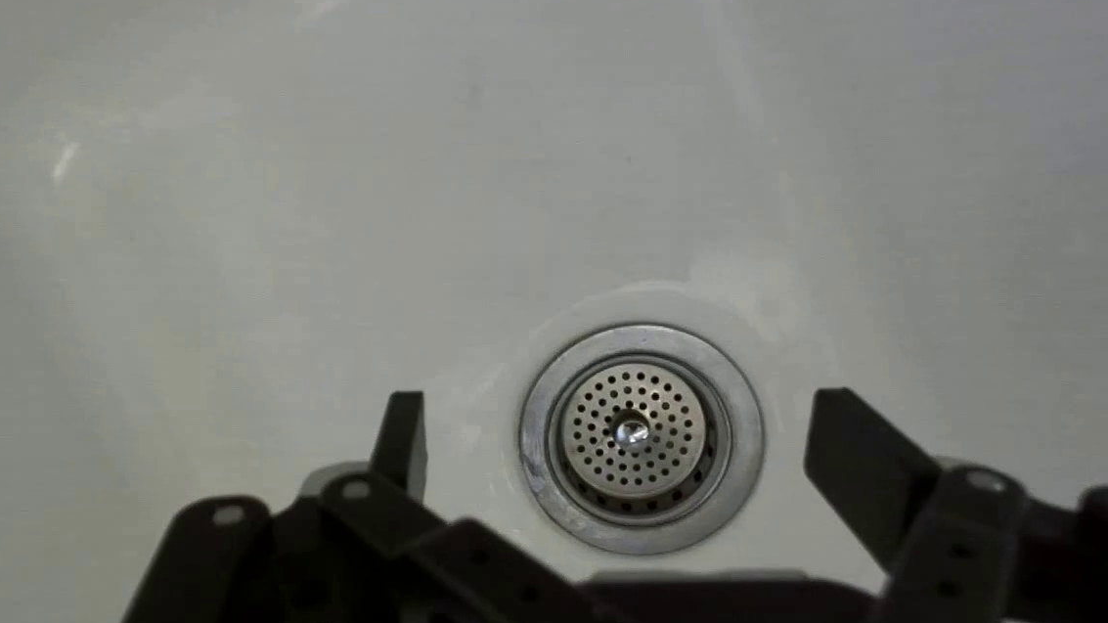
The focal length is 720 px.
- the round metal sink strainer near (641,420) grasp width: 111 millimeters.
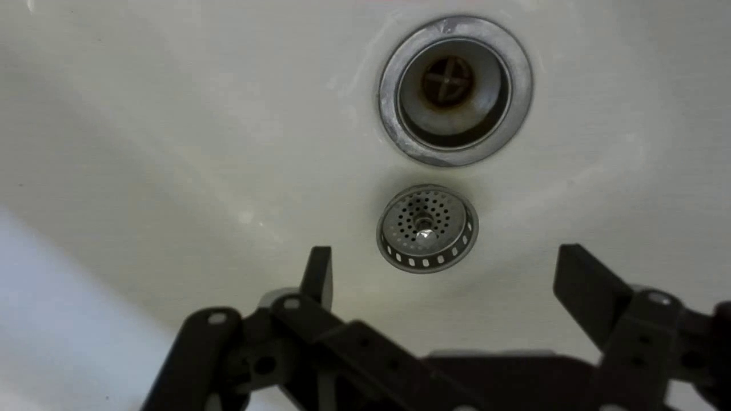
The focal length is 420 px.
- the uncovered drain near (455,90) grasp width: 112 millimeters.
